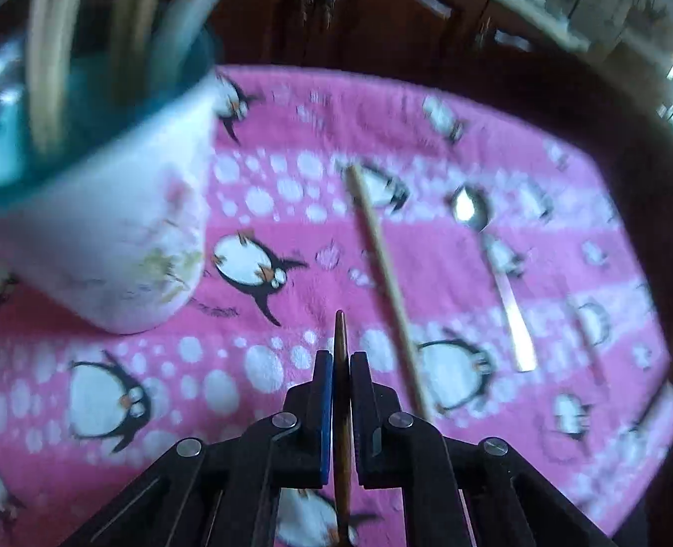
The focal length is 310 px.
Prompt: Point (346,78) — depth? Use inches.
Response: 8.9 in

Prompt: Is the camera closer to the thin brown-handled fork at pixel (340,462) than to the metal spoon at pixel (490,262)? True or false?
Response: true

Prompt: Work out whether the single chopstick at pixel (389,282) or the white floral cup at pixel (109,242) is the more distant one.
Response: the single chopstick

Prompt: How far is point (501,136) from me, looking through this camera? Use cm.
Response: 27.3 cm

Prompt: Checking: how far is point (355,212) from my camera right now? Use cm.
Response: 20.9 cm

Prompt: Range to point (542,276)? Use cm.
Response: 22.9 cm

